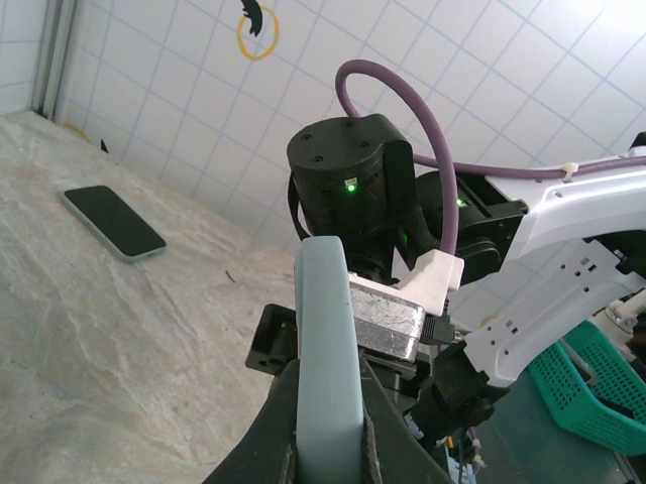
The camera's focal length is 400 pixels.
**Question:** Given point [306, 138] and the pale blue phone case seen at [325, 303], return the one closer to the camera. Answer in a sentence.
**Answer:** Checking point [306, 138] against the pale blue phone case seen at [325, 303], the one with less depth is the pale blue phone case seen at [325, 303].

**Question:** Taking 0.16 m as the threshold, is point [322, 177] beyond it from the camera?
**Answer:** Yep.

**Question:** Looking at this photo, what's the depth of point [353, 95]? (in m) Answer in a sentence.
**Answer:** The camera is separated from point [353, 95] by 0.666 m.

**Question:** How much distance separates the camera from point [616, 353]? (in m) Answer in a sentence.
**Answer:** In camera coordinates, point [616, 353] has a depth of 0.915 m.

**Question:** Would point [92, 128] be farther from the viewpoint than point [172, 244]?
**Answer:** Yep.

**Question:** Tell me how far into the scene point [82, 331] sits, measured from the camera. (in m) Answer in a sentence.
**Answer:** The depth of point [82, 331] is 0.415 m.

